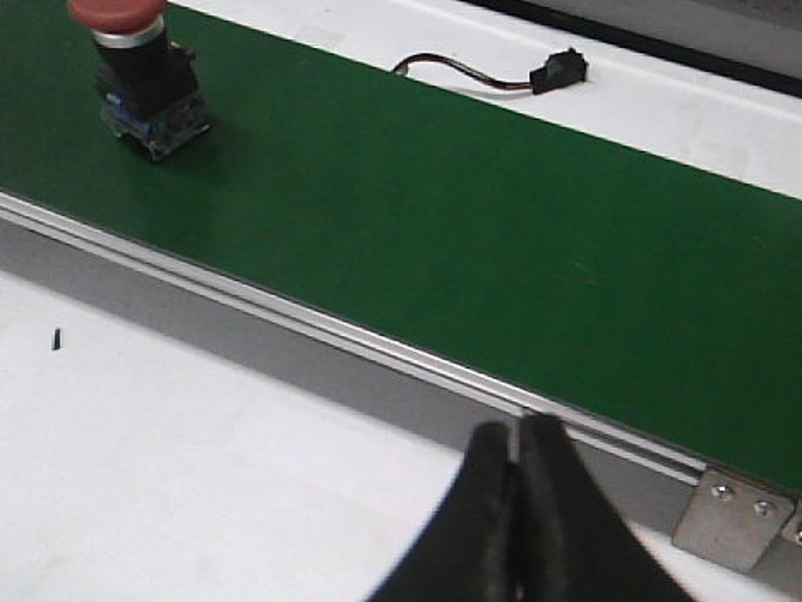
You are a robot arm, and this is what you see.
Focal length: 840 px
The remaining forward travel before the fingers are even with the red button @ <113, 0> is 24.8 centimeters.
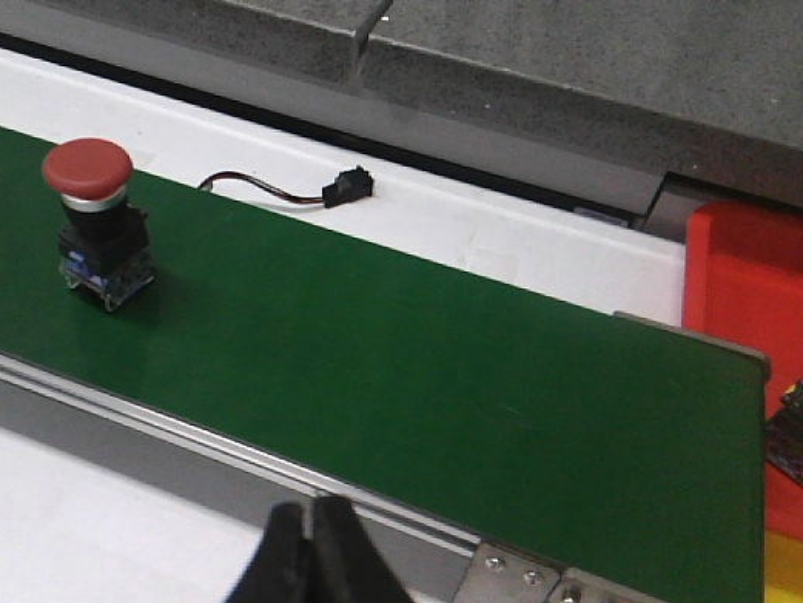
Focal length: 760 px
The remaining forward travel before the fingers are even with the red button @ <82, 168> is 22.6 centimeters.
